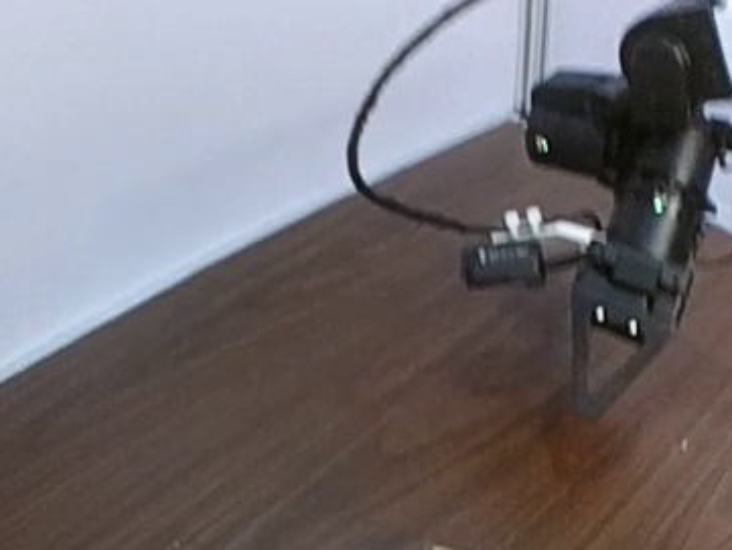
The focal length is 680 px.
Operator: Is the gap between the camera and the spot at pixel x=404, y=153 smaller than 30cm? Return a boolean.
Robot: False
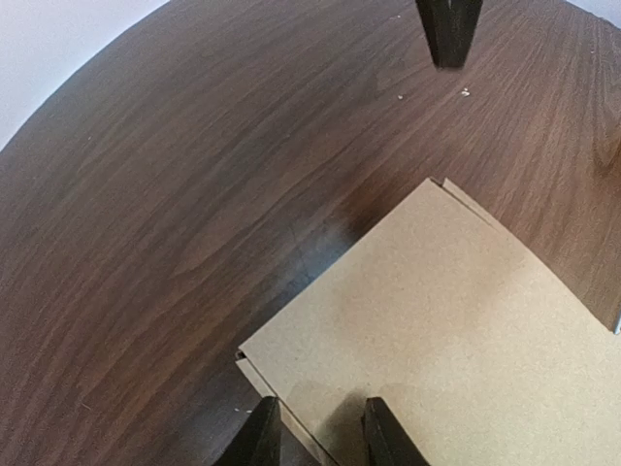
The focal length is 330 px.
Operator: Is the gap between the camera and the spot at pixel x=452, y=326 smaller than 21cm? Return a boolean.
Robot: True
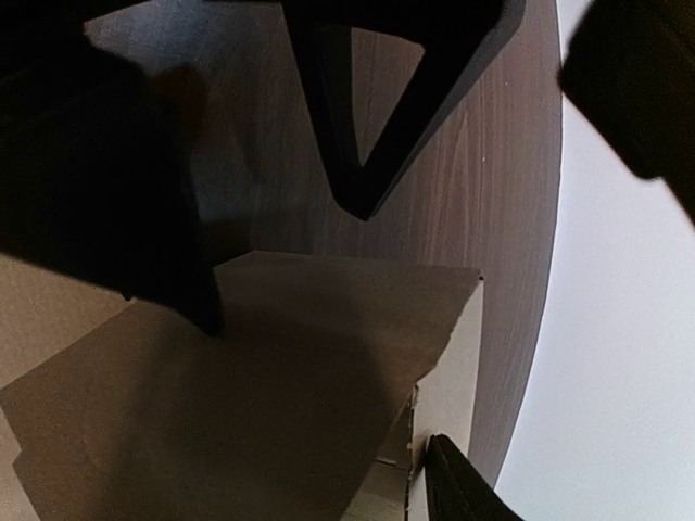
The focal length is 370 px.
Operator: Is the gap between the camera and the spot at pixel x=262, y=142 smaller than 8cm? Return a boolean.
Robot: False
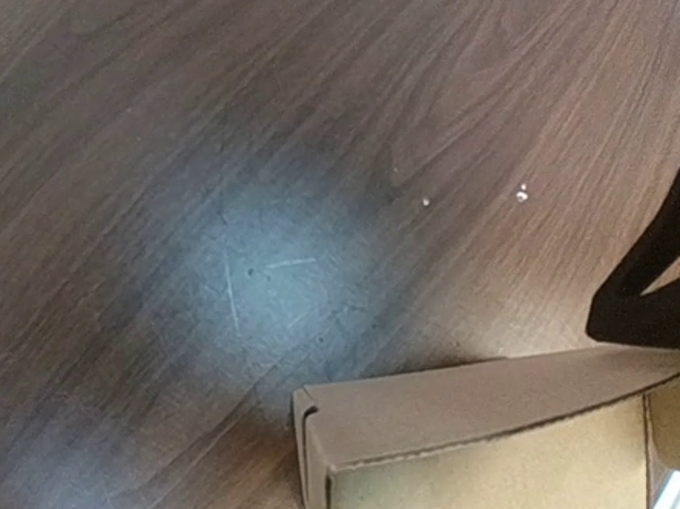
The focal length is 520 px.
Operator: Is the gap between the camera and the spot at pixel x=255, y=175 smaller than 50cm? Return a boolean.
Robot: True
